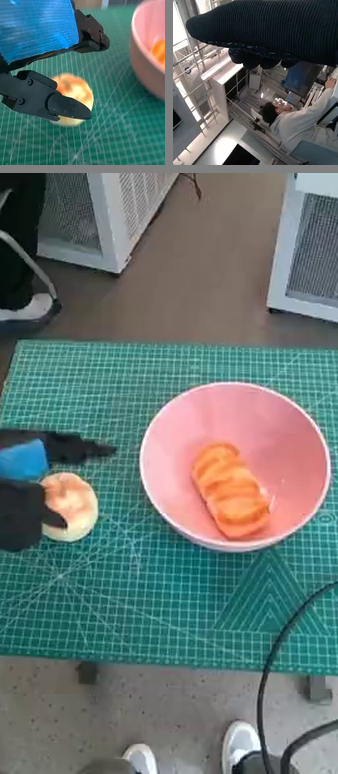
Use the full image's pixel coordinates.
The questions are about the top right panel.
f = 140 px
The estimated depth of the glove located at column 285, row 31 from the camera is 64 mm.
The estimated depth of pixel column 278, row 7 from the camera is 64 mm.
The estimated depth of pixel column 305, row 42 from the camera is 63 mm.
